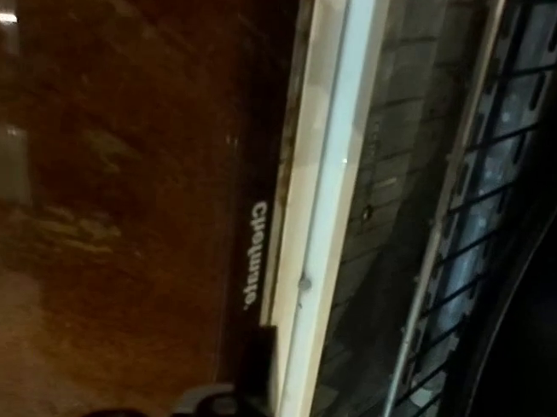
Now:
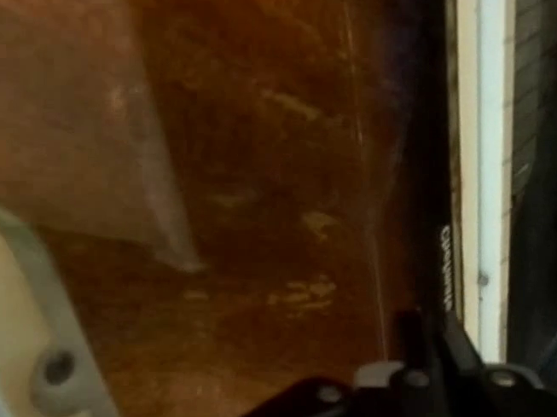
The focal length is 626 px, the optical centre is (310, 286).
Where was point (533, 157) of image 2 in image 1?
[403, 174]
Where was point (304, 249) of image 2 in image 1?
[80, 173]
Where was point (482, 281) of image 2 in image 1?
[304, 285]
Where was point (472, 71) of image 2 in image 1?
[333, 34]
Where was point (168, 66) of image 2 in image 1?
out of view
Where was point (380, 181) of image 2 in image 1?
[211, 133]
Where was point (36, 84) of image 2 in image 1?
out of view
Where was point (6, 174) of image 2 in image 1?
out of view
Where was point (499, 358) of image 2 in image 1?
[307, 377]
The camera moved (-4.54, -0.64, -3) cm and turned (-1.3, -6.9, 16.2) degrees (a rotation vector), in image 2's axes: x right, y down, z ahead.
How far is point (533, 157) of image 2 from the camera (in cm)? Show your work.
In image 1: (403, 174)
Lens distortion: small
Without the rotation = (403, 174) rotated by (1.3, 6.9, -16.2) degrees = (443, 124)
Disparity in x = 443 - 533 = -90 px
Pixels from centre = 443 - 310 = 133 px
Depth = (focal length * move right - pixels from centre * move ahead) / disparity = (626 * (-4.54) - 133 * (-3)) / (-90) = (-2842.04 - (-399)) / (-90) = -2443.04 / (-90) = 27.1 cm
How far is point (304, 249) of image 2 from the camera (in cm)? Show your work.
In image 1: (80, 173)
Lens distortion: small
Without the rotation = (80, 173) rotated by (1.3, 6.9, -16.2) degrees = (138, 219)
Disparity in x = 138 - 304 = -166 px
Pixels from centre = 138 - 310 = -172 px
Depth = (focal length * move right - pixels from centre * move ahead) / disparity = (626 * (-4.54) - (-172) * (-3)) / (-166) = (-2842.04 - 516) / (-166) = -3358.04 / (-166) = 20.2 cm
